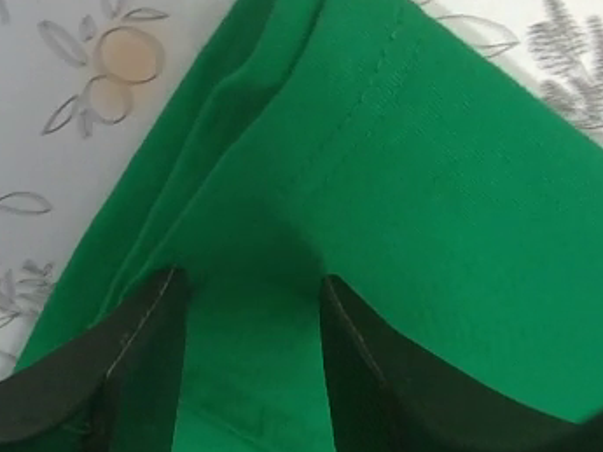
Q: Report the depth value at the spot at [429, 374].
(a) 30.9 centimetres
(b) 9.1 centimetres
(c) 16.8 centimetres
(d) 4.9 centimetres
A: b
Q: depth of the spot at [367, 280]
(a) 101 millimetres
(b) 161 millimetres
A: b
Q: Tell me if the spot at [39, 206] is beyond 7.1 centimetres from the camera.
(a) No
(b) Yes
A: b
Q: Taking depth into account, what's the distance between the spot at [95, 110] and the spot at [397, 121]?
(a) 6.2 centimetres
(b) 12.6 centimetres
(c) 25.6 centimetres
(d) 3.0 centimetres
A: a
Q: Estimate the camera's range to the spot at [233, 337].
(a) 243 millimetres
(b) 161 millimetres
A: b
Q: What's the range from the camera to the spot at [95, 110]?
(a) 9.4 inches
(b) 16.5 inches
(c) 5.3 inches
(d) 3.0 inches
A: c
